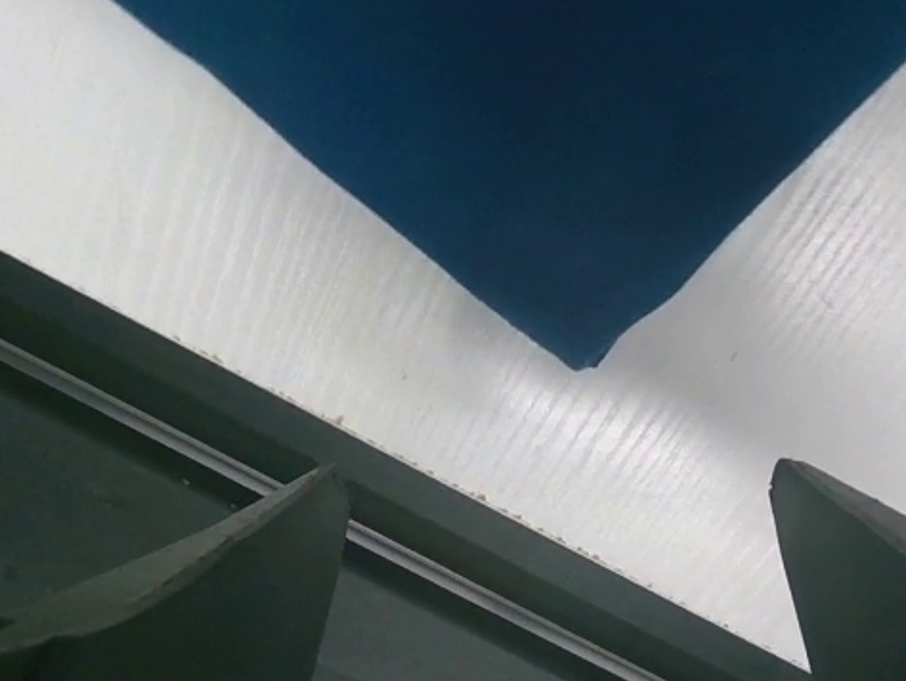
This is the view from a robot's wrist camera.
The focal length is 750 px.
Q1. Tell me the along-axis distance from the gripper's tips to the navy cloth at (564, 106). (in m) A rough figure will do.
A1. 0.08 m.

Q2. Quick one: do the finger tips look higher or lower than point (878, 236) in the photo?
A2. Lower.

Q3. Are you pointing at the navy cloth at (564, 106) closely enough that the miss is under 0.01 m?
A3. No.

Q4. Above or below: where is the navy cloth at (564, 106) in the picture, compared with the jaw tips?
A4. Above.

